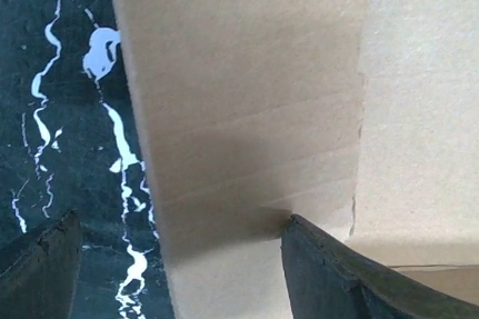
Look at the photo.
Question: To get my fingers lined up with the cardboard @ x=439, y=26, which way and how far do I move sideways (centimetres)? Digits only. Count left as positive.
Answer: -8.7

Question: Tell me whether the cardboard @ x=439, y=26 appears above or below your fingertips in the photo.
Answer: above

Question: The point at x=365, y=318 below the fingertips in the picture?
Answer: yes

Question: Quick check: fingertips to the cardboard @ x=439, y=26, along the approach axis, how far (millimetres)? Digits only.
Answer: 56

